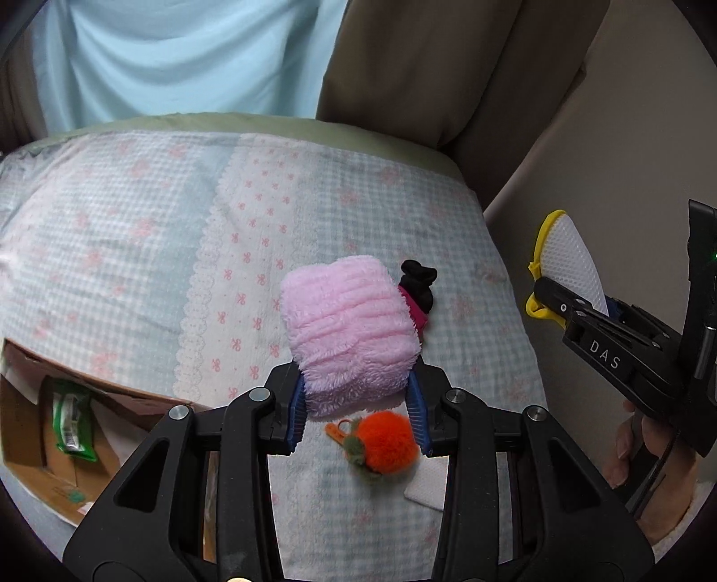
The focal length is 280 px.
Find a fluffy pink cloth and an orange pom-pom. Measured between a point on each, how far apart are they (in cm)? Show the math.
Fluffy pink cloth: at (350, 331), depth ≈ 10.3 cm
Orange pom-pom: at (385, 440), depth ≈ 23.7 cm
Offset across the image ≈ 14.7 cm
Depth offset = 23.7 − 10.3 = 13.4 cm
Straight-line distance = √(offset across the image² + depth offset²) = √(14.7² + 13.4²) = 19.9 cm
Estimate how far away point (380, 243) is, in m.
0.44
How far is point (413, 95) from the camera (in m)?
0.54
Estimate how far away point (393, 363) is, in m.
0.10
